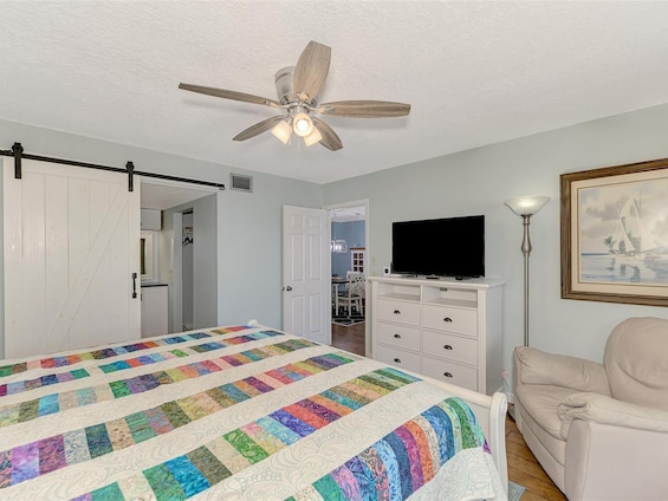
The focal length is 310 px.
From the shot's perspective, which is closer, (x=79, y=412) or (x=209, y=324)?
(x=79, y=412)

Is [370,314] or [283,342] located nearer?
[283,342]

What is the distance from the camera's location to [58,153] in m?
2.63

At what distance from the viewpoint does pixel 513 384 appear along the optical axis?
9.58ft

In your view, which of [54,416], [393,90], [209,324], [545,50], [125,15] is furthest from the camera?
[209,324]

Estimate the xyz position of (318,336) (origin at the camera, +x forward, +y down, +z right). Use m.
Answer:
(4.53, 1.24, -0.24)

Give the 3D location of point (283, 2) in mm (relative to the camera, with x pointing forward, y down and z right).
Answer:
(1314, -1051, -219)

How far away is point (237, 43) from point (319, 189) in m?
3.25

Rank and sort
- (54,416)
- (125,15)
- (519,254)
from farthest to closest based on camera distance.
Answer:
(519,254) > (125,15) > (54,416)

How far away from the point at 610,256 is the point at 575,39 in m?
1.69

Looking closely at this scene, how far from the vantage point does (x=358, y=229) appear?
9.98 m

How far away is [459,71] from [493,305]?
6.38ft

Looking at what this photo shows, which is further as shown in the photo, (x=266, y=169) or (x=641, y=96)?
(x=266, y=169)

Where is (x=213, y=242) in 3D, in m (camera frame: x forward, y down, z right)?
(3.73, -0.09, -1.47)

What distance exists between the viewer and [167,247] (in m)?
5.28

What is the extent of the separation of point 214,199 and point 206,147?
2.51 feet

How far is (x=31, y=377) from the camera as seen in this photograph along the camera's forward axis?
1.44 m

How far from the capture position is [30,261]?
2.50 metres

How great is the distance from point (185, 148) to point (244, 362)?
2.42m

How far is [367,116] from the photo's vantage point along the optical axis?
1730 millimetres

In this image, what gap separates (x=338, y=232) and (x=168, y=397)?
920cm

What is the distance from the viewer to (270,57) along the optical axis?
1662mm

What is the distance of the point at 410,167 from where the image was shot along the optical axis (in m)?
3.78
